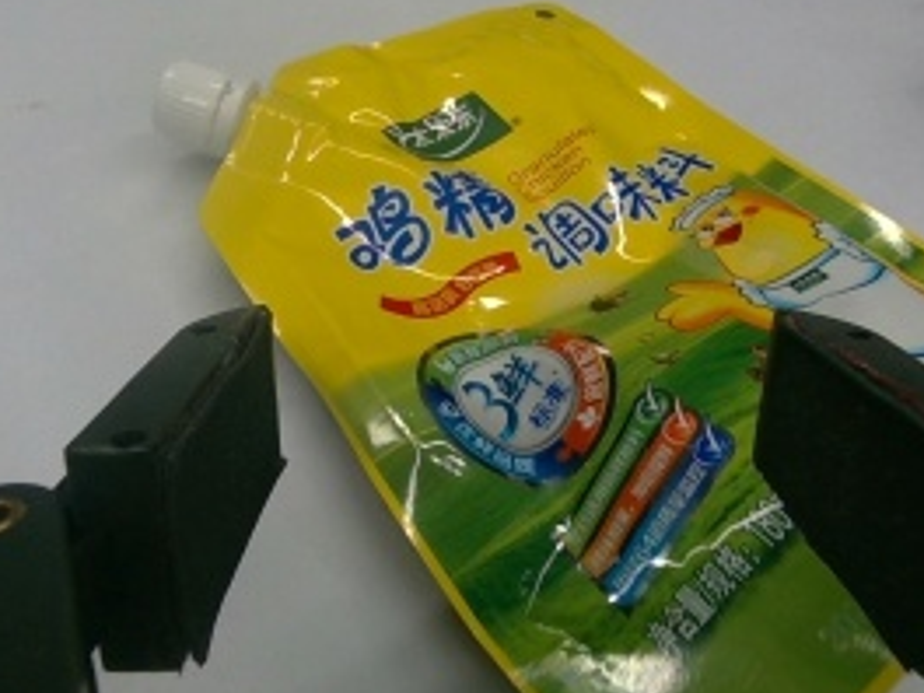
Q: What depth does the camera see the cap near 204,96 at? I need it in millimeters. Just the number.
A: 184
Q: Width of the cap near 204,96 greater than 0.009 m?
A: yep
